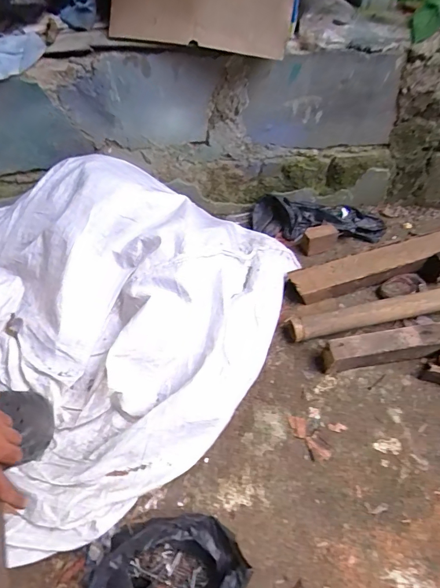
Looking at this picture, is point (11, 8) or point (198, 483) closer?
point (198, 483)

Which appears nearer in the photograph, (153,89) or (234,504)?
(234,504)

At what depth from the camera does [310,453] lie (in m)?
0.654

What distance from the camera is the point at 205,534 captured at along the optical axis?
0.527 meters

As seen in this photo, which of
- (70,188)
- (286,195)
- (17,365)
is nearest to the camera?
(17,365)

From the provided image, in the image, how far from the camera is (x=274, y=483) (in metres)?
0.629

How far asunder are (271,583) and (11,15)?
103.6cm

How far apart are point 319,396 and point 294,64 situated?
639mm

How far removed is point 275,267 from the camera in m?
0.846

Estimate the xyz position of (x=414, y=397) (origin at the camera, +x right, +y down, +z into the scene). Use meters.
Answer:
(0.353, 0.187, 0.715)

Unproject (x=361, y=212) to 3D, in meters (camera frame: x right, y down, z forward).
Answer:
(0.360, -0.207, 1.005)

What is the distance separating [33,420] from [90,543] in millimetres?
196

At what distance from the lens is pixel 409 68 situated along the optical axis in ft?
2.689

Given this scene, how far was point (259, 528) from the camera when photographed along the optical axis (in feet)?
1.944

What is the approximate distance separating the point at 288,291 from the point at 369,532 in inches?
17.56

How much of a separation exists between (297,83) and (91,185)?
0.463 metres

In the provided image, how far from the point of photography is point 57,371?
0.679m

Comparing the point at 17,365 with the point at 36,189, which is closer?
the point at 17,365

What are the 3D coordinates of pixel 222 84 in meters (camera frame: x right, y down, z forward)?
(0.004, -0.432, 0.815)

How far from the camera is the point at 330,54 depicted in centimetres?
77.0

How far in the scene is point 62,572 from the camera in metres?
0.563

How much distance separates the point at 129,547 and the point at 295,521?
0.248 m

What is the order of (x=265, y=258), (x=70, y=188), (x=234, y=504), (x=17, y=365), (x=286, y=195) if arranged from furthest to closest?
(x=286, y=195) → (x=265, y=258) → (x=70, y=188) → (x=17, y=365) → (x=234, y=504)
